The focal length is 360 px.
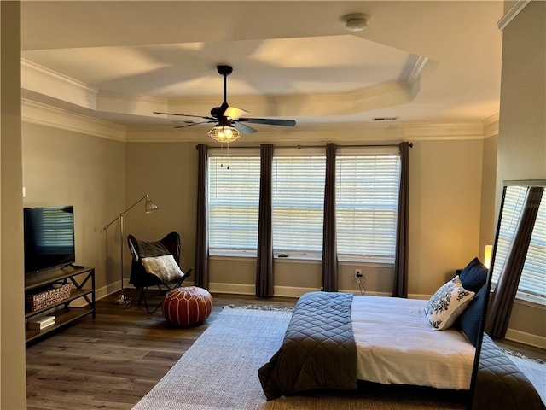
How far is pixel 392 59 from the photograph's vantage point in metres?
3.14

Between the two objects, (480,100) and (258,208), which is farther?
(258,208)

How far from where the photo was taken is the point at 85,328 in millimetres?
4086

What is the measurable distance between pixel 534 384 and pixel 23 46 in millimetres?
3502

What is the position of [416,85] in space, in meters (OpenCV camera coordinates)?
(1.39, -1.15, 3.45)

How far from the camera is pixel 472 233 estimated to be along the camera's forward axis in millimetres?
5027

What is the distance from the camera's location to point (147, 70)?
350 cm

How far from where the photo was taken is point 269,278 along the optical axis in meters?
5.36

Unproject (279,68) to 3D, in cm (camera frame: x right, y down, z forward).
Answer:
(6, -131, 342)

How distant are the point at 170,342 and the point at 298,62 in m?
3.08

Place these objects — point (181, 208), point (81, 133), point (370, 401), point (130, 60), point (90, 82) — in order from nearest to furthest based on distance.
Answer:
1. point (370, 401)
2. point (130, 60)
3. point (90, 82)
4. point (81, 133)
5. point (181, 208)

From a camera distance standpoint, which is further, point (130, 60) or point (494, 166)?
point (494, 166)

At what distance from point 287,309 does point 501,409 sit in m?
2.92

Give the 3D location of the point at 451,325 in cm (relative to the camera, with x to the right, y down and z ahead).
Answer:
(147, 99, 293)

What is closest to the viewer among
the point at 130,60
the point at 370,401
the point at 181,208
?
the point at 370,401

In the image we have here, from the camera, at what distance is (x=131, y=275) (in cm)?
483

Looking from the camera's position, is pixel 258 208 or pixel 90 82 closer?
pixel 90 82

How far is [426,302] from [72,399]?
10.7ft

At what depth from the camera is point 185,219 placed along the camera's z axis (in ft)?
18.6

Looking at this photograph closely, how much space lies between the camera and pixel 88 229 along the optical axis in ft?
16.4

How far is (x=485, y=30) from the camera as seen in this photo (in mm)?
2051

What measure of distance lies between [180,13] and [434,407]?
10.2ft

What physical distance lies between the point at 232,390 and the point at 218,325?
138cm
